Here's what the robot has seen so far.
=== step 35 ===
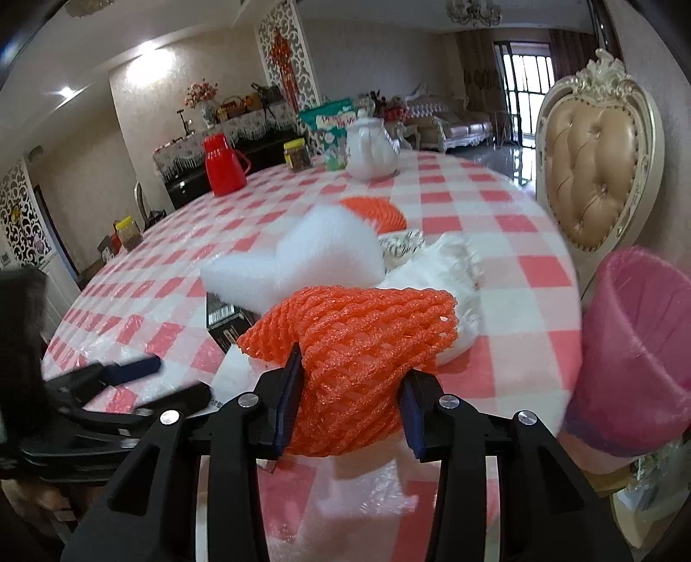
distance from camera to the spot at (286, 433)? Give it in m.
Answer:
about 0.068 m
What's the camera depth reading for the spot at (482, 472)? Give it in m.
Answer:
about 0.046 m
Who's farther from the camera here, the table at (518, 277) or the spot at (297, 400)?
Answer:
the table at (518, 277)
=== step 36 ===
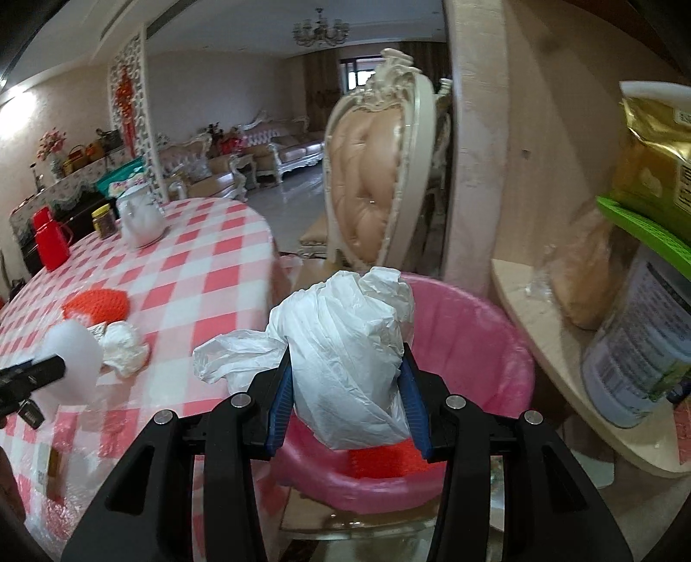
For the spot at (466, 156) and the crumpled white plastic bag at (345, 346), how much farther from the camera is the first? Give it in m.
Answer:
about 0.174 m
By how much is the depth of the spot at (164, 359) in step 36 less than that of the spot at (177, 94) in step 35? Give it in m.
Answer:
1.559 m
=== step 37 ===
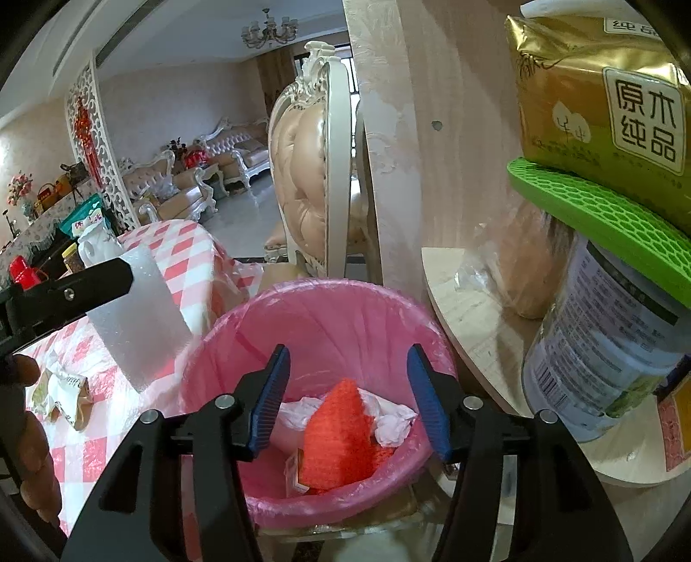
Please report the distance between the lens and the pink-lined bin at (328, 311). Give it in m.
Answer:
about 0.310 m
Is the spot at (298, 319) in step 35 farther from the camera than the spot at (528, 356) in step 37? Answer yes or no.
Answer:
no
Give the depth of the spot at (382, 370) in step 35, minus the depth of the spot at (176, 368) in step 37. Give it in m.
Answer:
-0.145 m
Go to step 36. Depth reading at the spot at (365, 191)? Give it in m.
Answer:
about 0.519 m
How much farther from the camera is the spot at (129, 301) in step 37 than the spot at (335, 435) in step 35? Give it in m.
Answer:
0.033 m
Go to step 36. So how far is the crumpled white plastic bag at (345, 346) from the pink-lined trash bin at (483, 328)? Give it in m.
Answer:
about 0.204 m
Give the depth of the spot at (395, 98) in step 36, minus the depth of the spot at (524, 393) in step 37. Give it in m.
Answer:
0.307 m
